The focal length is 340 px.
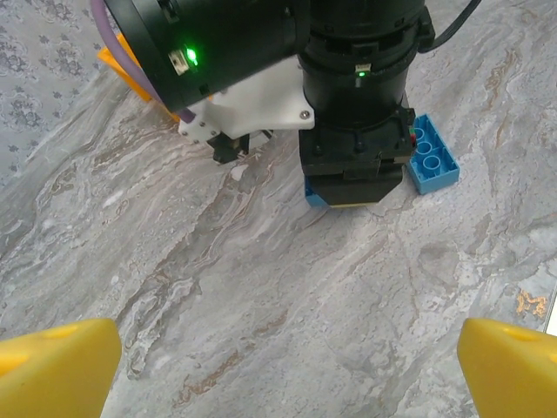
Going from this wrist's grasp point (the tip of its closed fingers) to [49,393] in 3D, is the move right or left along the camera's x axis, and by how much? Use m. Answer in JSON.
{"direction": "left", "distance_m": 0.048}

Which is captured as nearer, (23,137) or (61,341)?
(61,341)

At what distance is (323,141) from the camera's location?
194mm

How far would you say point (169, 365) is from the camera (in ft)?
0.994

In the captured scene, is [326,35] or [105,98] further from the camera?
[105,98]

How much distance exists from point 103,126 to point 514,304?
0.554 meters

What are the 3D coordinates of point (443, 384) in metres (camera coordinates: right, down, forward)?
(0.107, 0.116, 0.225)

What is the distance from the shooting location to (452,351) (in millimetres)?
231

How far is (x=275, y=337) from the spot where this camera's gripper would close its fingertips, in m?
0.200

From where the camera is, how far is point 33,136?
0.577m

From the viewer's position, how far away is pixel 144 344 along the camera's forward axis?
1.054 feet

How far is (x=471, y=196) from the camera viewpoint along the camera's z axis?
10.76 inches

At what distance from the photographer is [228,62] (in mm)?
120

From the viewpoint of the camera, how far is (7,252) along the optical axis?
465mm

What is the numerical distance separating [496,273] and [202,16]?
249 millimetres

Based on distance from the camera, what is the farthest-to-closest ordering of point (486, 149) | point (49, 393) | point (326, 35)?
point (486, 149) → point (326, 35) → point (49, 393)

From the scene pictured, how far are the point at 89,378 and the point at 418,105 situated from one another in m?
0.337

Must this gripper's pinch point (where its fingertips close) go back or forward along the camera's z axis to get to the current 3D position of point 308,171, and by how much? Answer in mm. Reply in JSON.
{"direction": "forward", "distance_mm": 101}

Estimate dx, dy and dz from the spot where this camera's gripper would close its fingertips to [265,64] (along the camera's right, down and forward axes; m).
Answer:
(-0.008, -0.090, 0.036)

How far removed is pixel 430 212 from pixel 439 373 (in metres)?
0.121

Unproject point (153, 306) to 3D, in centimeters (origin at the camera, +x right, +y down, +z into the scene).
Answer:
(-12.8, 9.6, 33.8)

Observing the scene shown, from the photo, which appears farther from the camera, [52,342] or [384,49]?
[384,49]

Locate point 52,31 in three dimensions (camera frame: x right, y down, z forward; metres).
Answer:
(-0.380, -0.293, 0.557)

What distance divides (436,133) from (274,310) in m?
0.201

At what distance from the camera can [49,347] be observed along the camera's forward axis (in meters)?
0.072

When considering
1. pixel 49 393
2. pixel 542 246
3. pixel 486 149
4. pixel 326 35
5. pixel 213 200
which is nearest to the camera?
pixel 49 393

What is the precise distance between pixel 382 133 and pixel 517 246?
0.474ft
